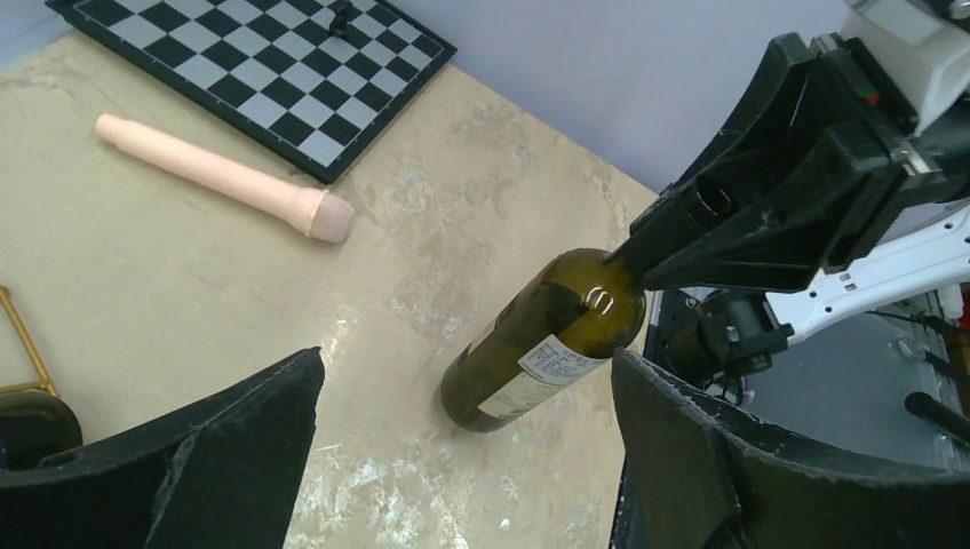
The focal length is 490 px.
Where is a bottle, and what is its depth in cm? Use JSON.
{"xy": [571, 319], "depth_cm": 29.3}
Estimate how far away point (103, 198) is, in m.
0.43
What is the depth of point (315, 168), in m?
0.50
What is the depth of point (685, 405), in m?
0.10
